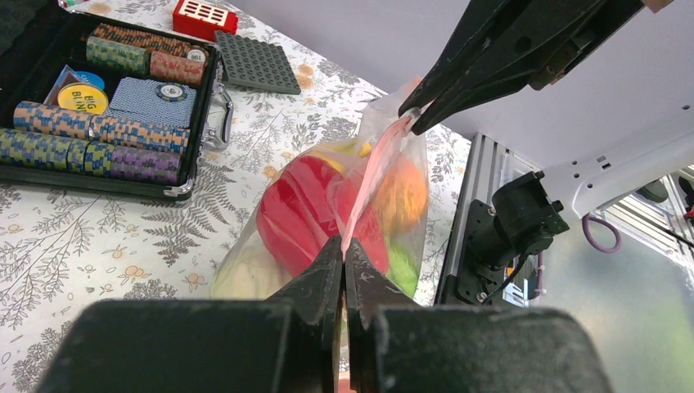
Is the spot at (44,114) farther from the camera than the spot at (513,173), or is it the other way around? Format: JSON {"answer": "spot at (513,173)"}
Checking: how far is the spot at (92,226) from my camera right now? In metres, please. Roughly is fine. Format: JSON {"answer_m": 0.37}
What's nearer the camera in this picture, the spot at (96,236) or the spot at (286,103)? Format: JSON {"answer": "spot at (96,236)"}
Is the spot at (506,155) nearer the camera than the spot at (245,160) is? Format: JSON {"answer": false}
